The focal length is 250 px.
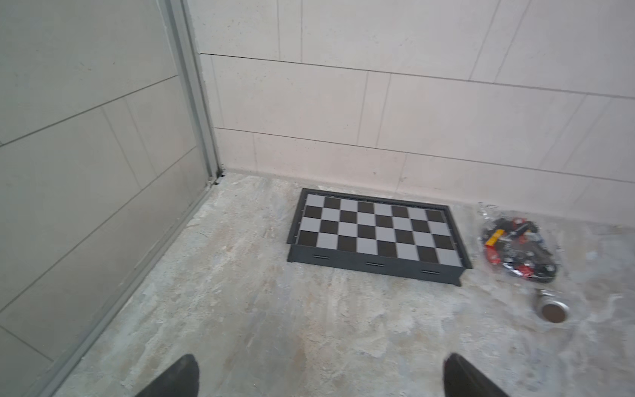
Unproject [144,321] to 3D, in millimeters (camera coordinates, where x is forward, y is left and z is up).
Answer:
(286, 202, -134)

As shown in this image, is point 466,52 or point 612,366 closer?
point 612,366

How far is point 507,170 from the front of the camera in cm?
47.6

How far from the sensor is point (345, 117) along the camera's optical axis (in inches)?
18.88

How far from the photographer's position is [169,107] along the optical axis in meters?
0.447

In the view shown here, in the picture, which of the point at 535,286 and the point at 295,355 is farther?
the point at 535,286

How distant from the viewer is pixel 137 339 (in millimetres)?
270

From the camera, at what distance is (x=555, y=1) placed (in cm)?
35.4

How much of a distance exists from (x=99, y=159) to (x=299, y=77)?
0.315 metres

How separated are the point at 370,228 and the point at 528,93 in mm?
323

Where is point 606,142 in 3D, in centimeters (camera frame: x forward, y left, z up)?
(42.5, -47.9, 8.6)

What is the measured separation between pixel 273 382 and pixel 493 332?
0.265m

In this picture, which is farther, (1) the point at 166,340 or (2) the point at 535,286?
(2) the point at 535,286

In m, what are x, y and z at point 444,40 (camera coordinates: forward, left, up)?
(0.395, -0.189, 0.217)

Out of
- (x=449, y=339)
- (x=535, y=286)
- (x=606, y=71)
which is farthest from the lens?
(x=606, y=71)

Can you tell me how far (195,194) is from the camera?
0.533m

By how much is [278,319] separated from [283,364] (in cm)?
5.0

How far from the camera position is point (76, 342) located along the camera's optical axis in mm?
306

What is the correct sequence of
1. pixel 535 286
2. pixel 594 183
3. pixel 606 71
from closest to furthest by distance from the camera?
pixel 535 286 → pixel 606 71 → pixel 594 183

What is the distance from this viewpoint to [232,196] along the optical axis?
0.477 m

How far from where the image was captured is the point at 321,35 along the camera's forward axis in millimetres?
419

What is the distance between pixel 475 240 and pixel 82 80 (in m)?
0.581

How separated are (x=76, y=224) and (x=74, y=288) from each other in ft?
0.250
